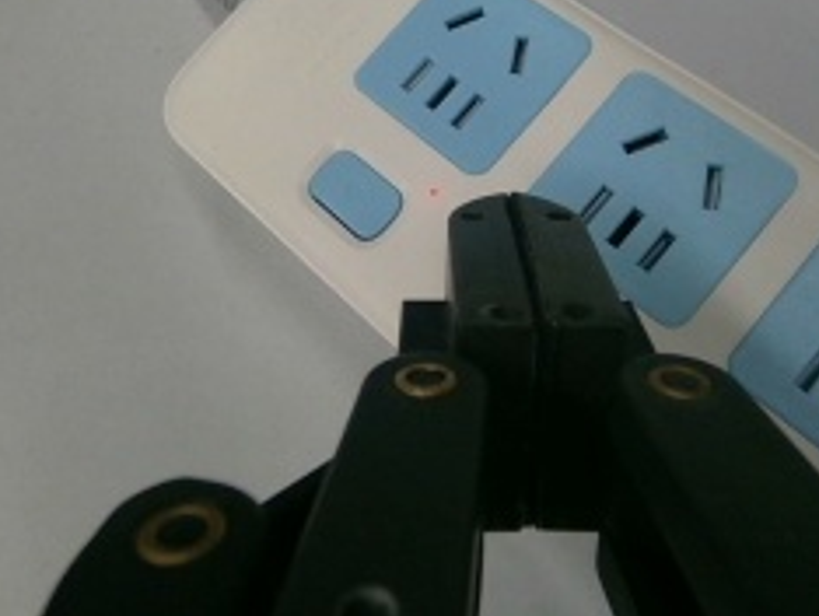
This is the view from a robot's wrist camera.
(1) gripper aperture needed for the switch button, in cm? Leave out the unit.
Solution: 1.2
(2) i need the depth for the switch button
Report lengths in cm. Leave out the unit.
Solution: 14.0
